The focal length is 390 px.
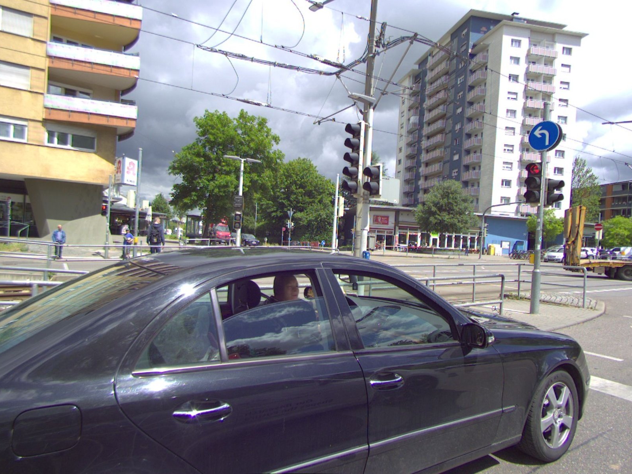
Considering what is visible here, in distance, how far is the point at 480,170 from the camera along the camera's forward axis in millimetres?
67989

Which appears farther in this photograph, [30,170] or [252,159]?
[252,159]

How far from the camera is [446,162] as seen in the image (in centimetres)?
7577

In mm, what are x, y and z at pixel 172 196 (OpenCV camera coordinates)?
(-11326, -3094, 30167)

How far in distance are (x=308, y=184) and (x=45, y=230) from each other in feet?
146

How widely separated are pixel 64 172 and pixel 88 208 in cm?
257

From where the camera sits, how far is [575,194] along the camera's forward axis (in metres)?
82.4

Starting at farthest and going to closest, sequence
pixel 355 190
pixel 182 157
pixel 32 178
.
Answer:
pixel 182 157
pixel 32 178
pixel 355 190

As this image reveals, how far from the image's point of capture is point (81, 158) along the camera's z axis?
72.1ft

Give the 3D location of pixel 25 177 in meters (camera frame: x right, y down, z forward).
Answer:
(-17.02, -3.33, 21.96)

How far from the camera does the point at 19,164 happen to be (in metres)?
20.5

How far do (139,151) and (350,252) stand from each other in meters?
13.4

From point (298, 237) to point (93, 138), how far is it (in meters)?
39.8

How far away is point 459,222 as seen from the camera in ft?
161

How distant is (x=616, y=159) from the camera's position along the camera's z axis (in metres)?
25.9

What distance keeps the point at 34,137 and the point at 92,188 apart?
3.92 metres

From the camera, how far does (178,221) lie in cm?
4158

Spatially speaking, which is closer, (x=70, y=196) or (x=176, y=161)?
(x=70, y=196)

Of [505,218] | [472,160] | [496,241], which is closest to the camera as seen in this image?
[496,241]

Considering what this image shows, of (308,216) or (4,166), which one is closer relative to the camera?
(4,166)

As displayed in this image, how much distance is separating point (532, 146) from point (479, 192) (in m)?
63.9

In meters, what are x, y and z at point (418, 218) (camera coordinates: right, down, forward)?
(15.51, -2.70, 59.77)

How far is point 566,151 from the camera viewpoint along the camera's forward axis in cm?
6824
